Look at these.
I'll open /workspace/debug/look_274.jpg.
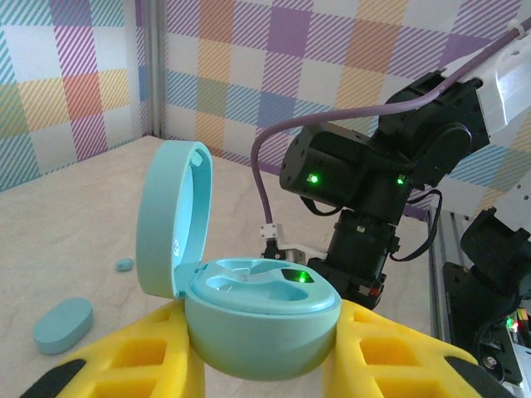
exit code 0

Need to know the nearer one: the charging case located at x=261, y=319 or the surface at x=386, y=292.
the charging case located at x=261, y=319
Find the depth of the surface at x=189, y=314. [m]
0.072m
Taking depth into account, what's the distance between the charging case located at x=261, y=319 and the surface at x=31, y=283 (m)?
0.446m
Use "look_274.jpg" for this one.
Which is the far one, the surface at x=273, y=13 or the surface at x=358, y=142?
the surface at x=273, y=13
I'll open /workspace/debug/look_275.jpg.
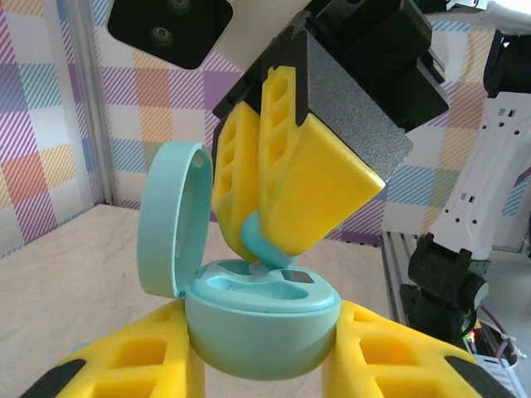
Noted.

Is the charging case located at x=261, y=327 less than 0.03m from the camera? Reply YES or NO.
NO
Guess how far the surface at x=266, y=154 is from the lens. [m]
0.105m
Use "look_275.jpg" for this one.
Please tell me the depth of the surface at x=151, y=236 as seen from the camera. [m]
0.066m
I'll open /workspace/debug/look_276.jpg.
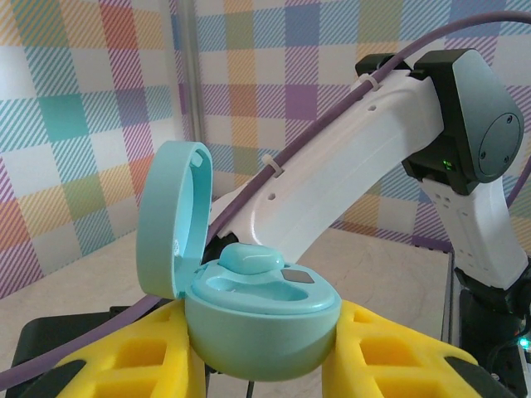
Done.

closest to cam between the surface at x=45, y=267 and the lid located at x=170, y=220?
the lid located at x=170, y=220
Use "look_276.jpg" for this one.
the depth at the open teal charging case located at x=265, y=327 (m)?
0.063m
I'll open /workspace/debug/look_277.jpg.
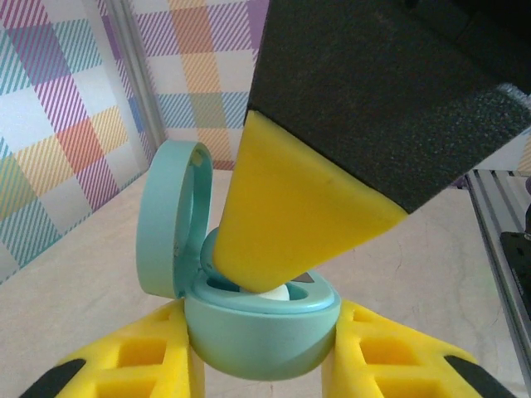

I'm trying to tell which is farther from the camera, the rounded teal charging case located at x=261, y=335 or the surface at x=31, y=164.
the surface at x=31, y=164
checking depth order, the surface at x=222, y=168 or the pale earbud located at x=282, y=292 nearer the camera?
the pale earbud located at x=282, y=292
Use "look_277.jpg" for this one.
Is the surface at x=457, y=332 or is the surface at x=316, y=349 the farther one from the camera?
the surface at x=457, y=332
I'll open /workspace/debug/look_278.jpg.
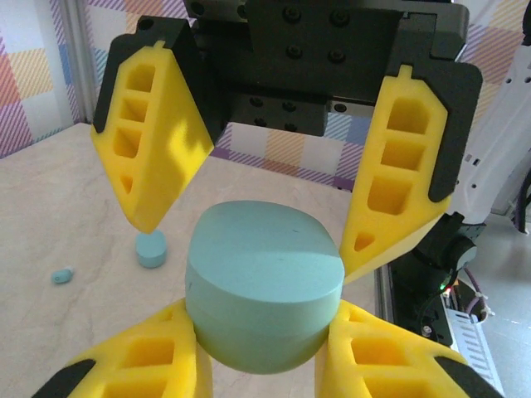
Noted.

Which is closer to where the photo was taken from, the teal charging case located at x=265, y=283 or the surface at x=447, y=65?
the teal charging case located at x=265, y=283
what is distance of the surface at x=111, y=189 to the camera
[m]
0.583m
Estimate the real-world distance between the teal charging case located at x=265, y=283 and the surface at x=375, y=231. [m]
0.040m
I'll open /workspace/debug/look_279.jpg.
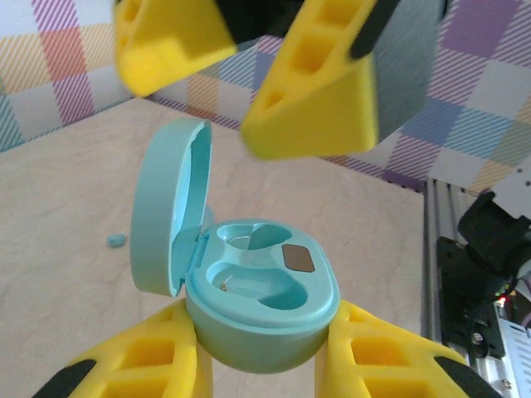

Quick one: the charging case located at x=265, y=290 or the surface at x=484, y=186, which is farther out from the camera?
the surface at x=484, y=186
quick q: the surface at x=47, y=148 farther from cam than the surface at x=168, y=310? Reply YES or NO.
YES
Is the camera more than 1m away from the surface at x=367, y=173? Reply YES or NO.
NO
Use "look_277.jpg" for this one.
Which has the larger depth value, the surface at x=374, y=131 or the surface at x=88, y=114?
the surface at x=88, y=114
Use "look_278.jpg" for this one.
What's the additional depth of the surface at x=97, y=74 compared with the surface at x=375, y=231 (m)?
0.696m
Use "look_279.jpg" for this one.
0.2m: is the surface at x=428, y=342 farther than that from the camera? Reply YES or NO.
NO
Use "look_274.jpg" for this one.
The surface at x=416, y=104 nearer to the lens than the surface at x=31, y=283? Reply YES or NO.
YES
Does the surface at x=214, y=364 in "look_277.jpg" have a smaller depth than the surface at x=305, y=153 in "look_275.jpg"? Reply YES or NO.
YES
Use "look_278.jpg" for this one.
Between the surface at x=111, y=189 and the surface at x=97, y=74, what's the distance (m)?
0.373m
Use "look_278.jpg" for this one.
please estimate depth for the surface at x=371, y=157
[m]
0.093m
